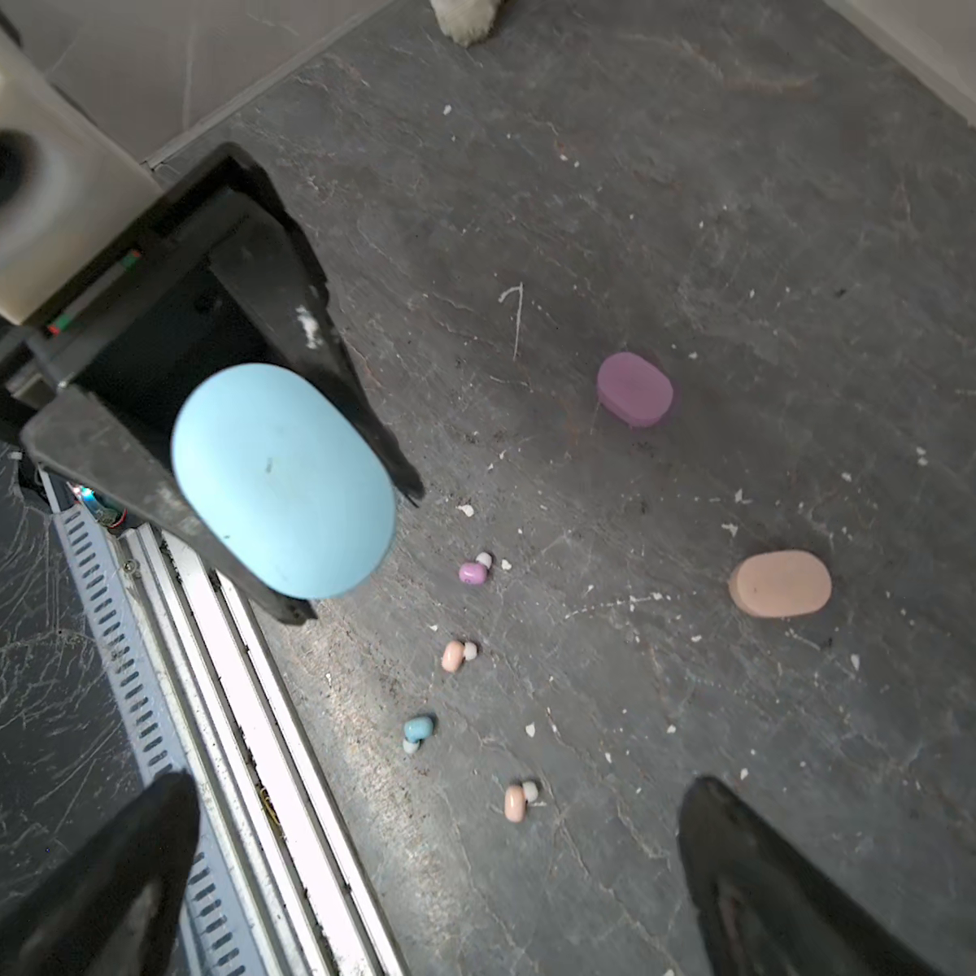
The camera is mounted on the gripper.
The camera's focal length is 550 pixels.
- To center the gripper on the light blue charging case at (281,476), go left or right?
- left
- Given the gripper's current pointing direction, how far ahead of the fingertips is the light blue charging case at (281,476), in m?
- about 0.054 m
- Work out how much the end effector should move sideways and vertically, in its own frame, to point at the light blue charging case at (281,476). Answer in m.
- 0.040 m left, then 0.033 m up
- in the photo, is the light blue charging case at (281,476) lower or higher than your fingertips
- higher
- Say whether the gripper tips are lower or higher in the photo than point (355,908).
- higher
